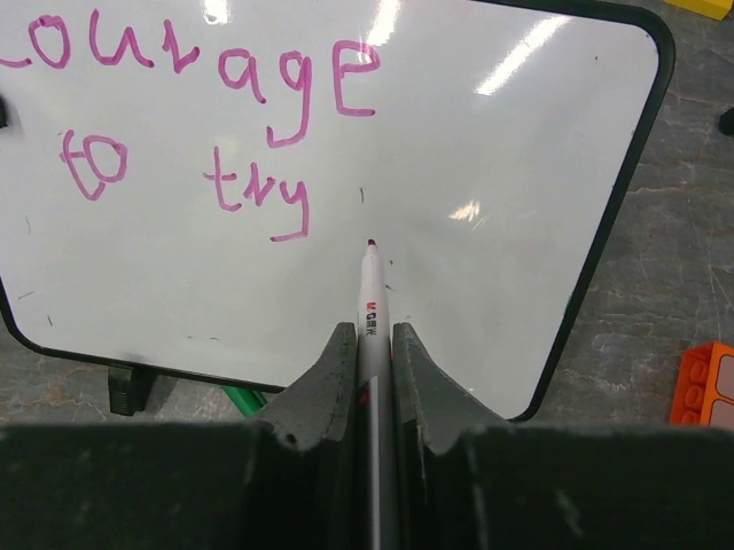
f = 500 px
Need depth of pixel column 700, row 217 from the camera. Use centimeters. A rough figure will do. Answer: That's 34 centimeters.
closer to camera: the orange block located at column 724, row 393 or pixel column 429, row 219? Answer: Pixel column 429, row 219 is in front.
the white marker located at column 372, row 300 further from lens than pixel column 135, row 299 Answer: No.
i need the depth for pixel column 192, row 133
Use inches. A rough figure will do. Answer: 8 inches or so.
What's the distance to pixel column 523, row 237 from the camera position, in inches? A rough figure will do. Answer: That's 9 inches.
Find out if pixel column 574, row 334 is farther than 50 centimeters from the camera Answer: No.
